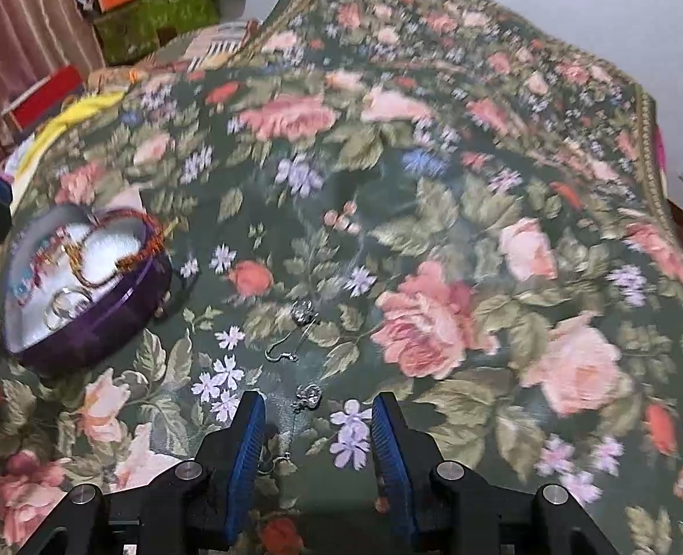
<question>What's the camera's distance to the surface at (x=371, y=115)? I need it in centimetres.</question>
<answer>22.1 cm.</answer>
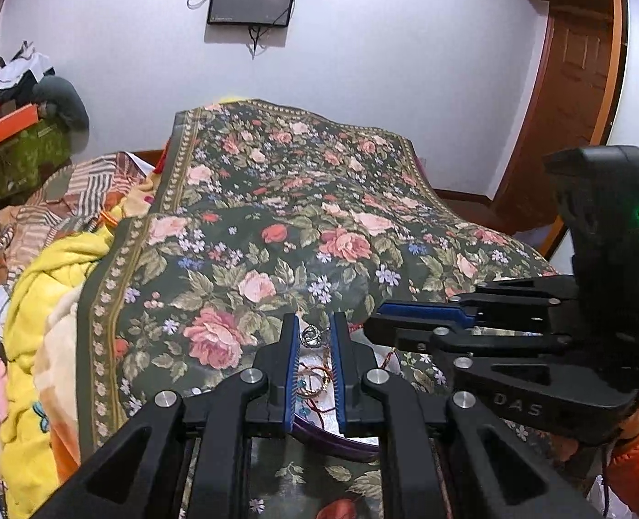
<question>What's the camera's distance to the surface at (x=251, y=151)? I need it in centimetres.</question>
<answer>62.5 cm.</answer>
